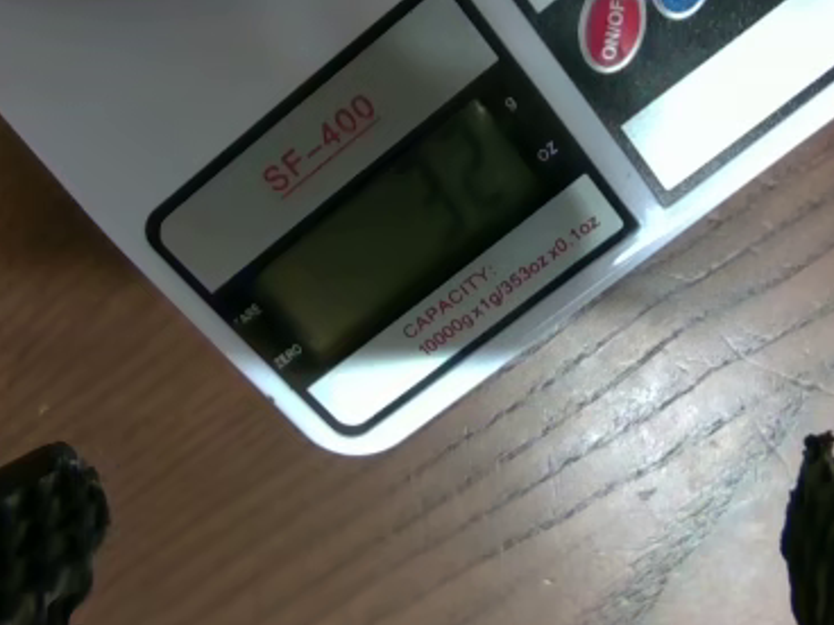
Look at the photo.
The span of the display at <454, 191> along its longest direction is 5.1 centimeters.
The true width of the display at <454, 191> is 2.1 centimeters.
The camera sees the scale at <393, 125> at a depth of 12.4 centimeters.
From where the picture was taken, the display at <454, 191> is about 12.8 centimeters away.
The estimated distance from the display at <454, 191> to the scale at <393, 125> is 1.6 centimeters.
